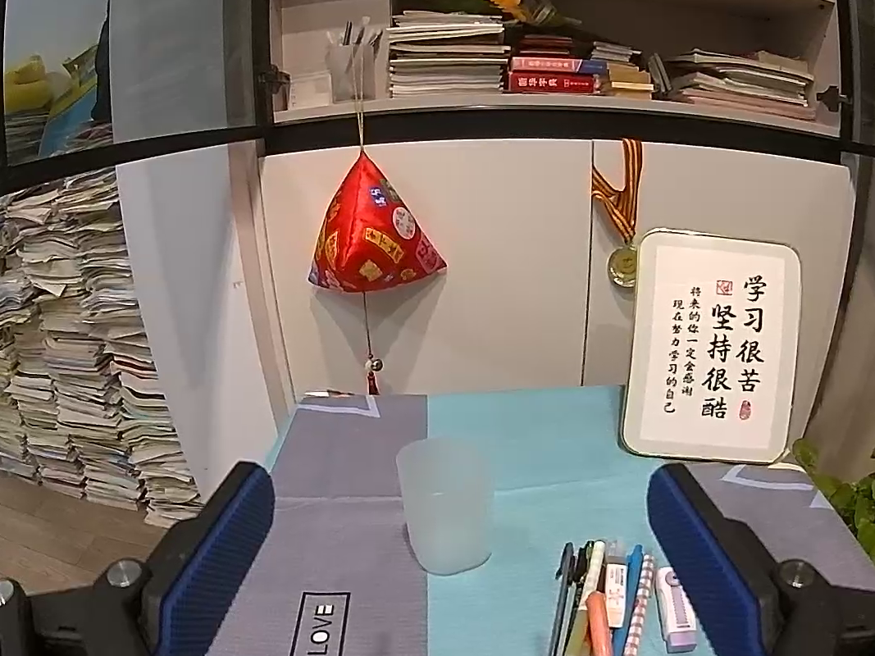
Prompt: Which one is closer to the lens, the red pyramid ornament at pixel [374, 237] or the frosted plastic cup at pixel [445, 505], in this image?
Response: The frosted plastic cup

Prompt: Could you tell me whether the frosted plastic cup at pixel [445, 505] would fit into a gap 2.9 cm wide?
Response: Nope

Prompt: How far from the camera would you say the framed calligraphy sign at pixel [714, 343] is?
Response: About 486 mm

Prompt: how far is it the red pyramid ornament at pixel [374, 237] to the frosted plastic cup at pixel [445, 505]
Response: About 392 mm

